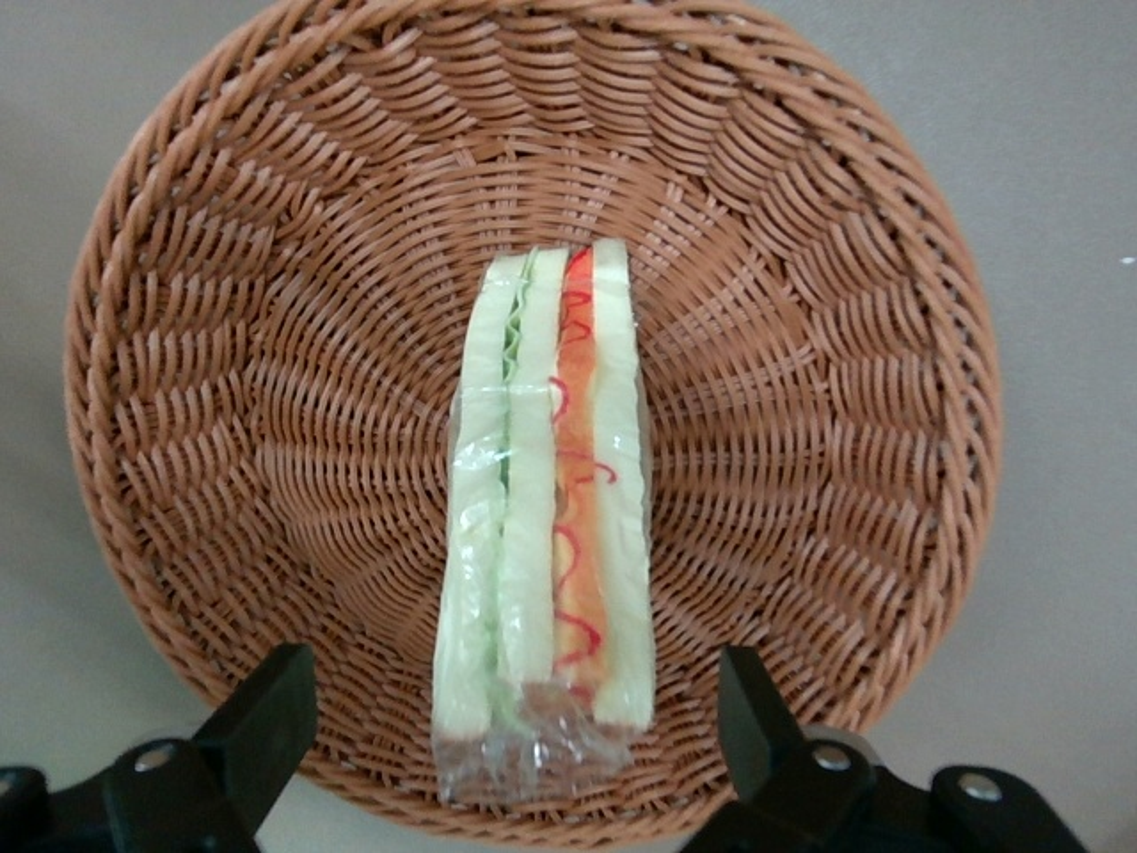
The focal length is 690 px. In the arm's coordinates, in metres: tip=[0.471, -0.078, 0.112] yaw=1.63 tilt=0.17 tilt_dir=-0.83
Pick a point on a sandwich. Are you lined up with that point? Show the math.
Sandwich: at (546, 516)
Spot straight below the gripper: (522, 656)
Error right in the image ≈ 0.006 m
Error up in the image ≈ 0.035 m
Image right, in the arm's axes = (cos(yaw), sin(yaw)) = (cos(1.63), sin(1.63)) = (-0.059, 0.998)
Image up, in the arm's axes = (-sin(yaw), cos(yaw)) = (-0.998, -0.059)
Move = error right × image right + error up × image up = 0.006 × (-0.059, 0.998) + 0.035 × (-0.998, -0.059) = (-0.035, 0.004) m
New position = tip + move = (0.471, -0.078) + (-0.035, 0.004) = (0.436, -0.074) m
Length of the move = √((-0.035)² + 0.004²) = 0.035 m
Lined up (within 0.02 m)? 0.035 ≥ 0.02, so no
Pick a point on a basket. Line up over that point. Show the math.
Basket: at (818, 446)
Spot straight below the gripper: (522, 656)
Error right in the image ≈ 0.087 m
Error up in the image ≈ 0.025 m
Image right, in the arm's axes = (cos(yaw), sin(yaw)) = (cos(1.63), sin(1.63)) = (-0.059, 0.998)
Image up, in the arm's axes = (-sin(yaw), cos(yaw)) = (-0.998, -0.059)
Move = error right × image right + error up × image up = 0.087 × (-0.059, 0.998) + 0.025 × (-0.998, -0.059) = (-0.030, 0.085) m
New position = tip + move = (0.471, -0.078) + (-0.030, 0.085) = (0.441, 0.007) m
Length of the move = √((-0.030)² + 0.085²) = 0.090 m
Lined up already (within 0.02 m)? 0.090 ≥ 0.02, so no
